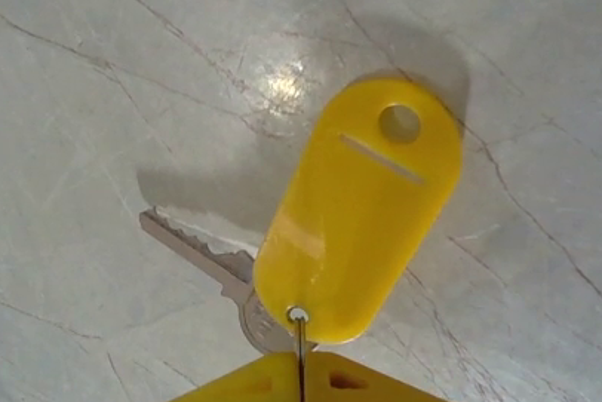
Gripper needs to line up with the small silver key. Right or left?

Left.

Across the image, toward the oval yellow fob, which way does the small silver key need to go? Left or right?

Right.

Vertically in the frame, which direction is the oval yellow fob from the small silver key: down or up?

Up.

